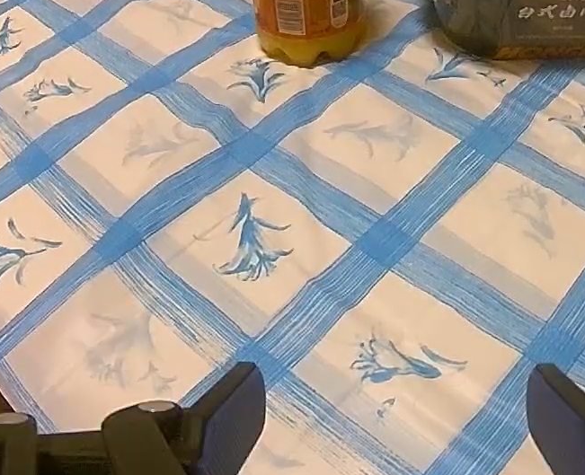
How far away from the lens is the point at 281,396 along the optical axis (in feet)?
1.094

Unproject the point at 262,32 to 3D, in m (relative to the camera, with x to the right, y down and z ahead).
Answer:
(-0.026, -0.157, 0.500)

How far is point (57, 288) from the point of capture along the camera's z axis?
15.14 inches

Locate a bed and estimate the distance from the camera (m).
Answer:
(323, 202), 0.410 m

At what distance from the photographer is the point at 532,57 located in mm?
477

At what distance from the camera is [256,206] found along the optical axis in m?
0.413

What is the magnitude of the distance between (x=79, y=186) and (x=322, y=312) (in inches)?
7.52

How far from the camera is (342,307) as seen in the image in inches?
14.25

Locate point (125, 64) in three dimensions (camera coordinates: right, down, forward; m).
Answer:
(-0.137, -0.136, 0.515)

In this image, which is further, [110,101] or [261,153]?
[110,101]

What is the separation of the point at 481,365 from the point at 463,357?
10 mm

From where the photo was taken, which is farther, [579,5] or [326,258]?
[579,5]

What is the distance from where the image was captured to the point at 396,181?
41.7 centimetres

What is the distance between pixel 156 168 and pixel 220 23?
0.550ft

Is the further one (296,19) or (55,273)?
(296,19)

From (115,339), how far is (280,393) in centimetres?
9.9

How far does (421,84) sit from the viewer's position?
0.471 metres

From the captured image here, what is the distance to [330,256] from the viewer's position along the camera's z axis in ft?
1.261
